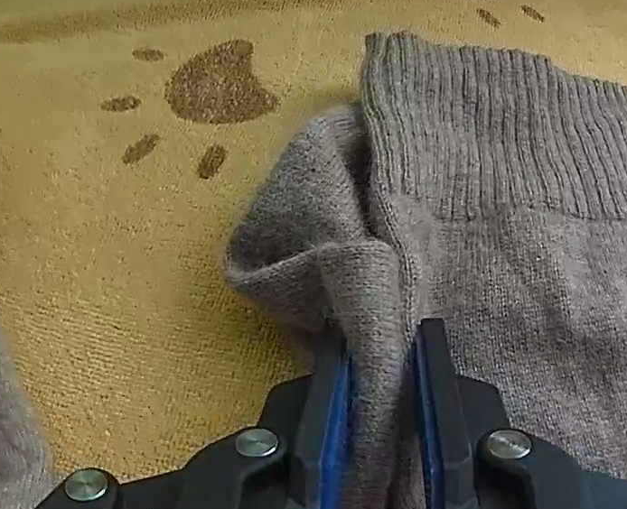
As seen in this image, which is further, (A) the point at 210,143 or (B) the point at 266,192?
(A) the point at 210,143

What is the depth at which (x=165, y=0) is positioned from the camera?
0.684 feet

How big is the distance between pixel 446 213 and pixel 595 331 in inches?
1.91

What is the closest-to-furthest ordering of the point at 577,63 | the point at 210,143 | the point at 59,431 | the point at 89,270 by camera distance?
1. the point at 59,431
2. the point at 89,270
3. the point at 210,143
4. the point at 577,63

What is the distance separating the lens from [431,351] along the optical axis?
0.10m

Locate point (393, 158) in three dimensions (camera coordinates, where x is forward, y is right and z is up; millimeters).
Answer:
(146, 21, 26)

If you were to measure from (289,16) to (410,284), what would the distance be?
0.14m

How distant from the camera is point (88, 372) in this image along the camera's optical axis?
137 millimetres

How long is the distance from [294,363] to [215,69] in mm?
113

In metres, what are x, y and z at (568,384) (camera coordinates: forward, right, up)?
(0.116, 0.057, -0.031)

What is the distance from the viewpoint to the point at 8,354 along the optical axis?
12.3 centimetres

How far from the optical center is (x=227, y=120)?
0.591ft

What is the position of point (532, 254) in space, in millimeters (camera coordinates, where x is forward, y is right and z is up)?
(131, 54, -1)

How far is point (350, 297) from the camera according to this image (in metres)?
0.12

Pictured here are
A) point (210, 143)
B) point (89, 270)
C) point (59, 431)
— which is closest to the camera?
point (59, 431)

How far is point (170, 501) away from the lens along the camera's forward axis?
7.6 centimetres

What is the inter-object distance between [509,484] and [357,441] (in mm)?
39

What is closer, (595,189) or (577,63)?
(595,189)

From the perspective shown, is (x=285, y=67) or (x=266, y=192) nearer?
(x=266, y=192)

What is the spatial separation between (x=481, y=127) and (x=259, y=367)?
0.305 ft

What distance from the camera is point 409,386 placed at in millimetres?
112

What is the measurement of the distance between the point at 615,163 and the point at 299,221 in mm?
99

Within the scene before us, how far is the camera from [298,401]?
0.322 feet
